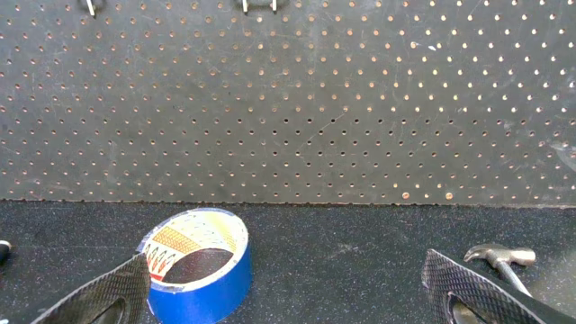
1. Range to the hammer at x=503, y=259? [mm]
It's roughly 270 mm from the lens.
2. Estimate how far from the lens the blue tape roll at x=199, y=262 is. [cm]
28.7 cm, roughly.
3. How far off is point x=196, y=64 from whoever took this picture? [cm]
Estimated at 30.7 cm.
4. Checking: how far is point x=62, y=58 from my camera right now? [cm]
Its depth is about 31.1 cm.
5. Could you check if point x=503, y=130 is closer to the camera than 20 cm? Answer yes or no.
No
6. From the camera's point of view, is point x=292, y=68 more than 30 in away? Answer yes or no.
No
